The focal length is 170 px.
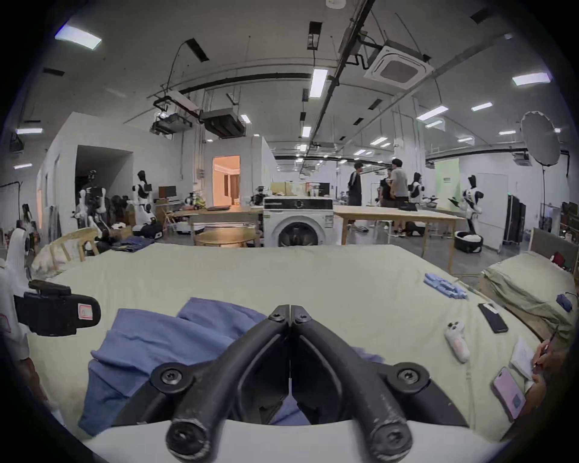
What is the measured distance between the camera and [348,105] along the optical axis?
6.020 meters

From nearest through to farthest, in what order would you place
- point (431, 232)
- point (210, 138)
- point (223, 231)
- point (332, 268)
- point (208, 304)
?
1. point (208, 304)
2. point (332, 268)
3. point (223, 231)
4. point (431, 232)
5. point (210, 138)

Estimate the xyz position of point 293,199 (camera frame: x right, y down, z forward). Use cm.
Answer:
(3.2, -26.3, 136.1)

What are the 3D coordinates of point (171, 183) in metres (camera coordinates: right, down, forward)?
(-4.096, -1.676, 4.873)

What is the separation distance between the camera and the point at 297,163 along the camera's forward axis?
7.596 meters

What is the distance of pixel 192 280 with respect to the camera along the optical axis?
0.564 metres

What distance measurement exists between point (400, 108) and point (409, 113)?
1.281 feet

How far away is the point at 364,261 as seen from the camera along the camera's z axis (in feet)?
2.516

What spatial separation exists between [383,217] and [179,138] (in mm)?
6851

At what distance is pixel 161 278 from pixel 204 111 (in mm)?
6607

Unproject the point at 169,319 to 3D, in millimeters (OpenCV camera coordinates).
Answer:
(-309, 224, 332)

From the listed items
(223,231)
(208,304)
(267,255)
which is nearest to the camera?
(208,304)

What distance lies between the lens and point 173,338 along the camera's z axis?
0.279 metres

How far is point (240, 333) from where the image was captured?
0.327 metres

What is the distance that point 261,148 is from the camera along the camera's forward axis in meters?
5.831

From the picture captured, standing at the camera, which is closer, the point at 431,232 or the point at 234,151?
the point at 431,232

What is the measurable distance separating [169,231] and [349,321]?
4891 mm

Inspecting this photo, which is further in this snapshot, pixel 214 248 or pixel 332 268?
pixel 214 248

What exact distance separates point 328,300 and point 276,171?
7.927 meters

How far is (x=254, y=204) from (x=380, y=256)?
7.546 ft

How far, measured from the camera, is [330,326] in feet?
1.201

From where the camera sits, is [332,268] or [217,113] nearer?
[332,268]

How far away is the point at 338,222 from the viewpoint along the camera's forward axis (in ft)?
4.783
